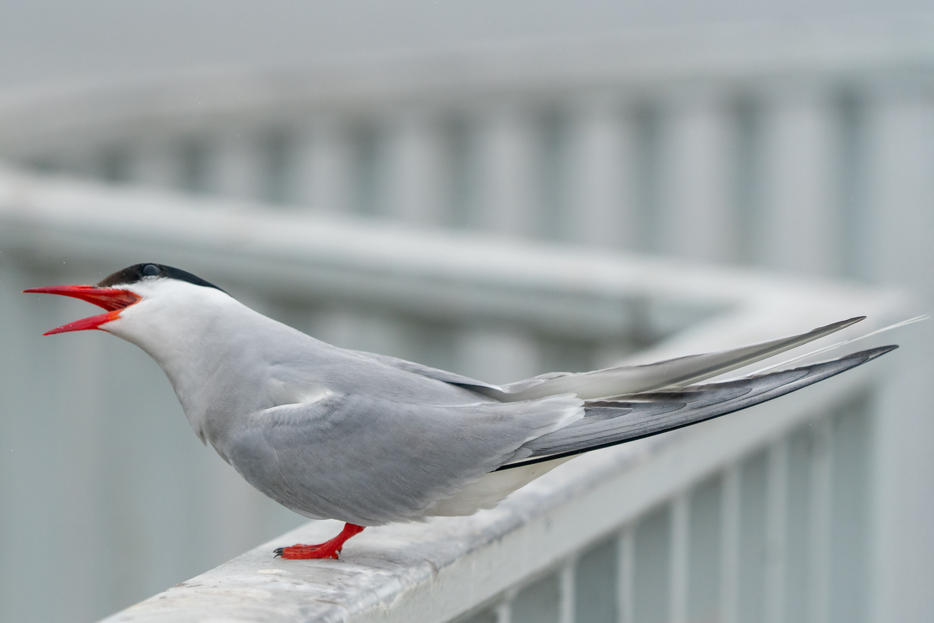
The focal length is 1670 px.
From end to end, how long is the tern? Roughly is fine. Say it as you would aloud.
Three hundred twenty millimetres
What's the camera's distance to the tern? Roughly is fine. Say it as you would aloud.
Six hundred fifty-six millimetres
